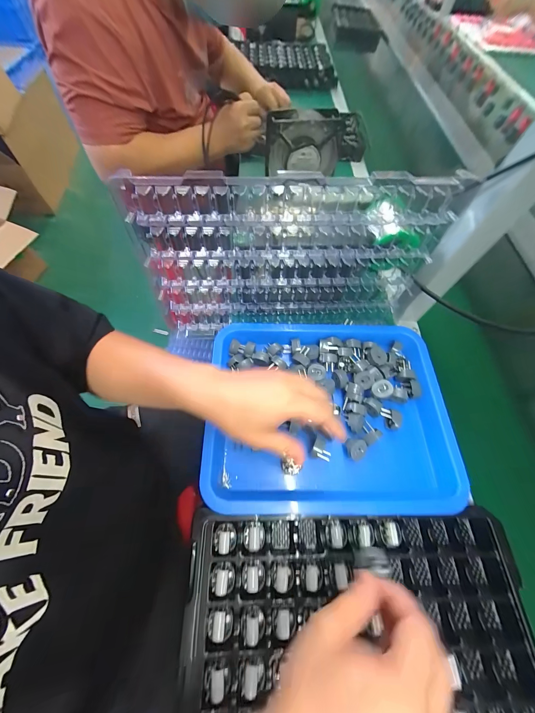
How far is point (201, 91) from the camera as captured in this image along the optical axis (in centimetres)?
71.8

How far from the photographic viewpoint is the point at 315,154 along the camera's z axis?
521 mm

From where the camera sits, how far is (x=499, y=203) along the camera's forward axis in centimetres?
27.7

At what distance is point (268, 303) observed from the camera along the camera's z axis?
398 mm

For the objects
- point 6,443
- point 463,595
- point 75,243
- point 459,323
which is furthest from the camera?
point 75,243

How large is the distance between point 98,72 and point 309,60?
0.967m

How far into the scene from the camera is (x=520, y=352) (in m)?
0.988

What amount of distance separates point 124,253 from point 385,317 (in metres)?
1.765

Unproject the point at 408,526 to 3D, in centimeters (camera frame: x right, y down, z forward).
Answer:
(17.9, 21.6, 32.7)

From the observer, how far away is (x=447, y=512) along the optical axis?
0.306 m

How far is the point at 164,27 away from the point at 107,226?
1330 mm

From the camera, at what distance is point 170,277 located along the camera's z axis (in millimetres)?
353

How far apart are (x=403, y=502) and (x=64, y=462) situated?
372 mm

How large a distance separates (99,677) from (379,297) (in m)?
0.540

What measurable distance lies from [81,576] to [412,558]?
344 millimetres

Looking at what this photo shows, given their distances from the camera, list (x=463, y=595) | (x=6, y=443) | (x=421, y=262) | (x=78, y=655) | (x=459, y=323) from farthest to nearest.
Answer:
(x=459, y=323) → (x=421, y=262) → (x=463, y=595) → (x=78, y=655) → (x=6, y=443)

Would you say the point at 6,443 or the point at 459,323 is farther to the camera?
the point at 459,323

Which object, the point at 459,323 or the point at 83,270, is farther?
the point at 83,270

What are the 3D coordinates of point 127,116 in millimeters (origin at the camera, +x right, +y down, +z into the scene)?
(-260, -447, 480)

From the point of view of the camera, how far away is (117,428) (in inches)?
14.44

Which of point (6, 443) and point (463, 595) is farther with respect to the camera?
point (463, 595)

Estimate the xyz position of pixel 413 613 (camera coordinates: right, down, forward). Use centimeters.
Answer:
(10.5, 18.6, 18.7)

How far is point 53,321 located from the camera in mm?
293
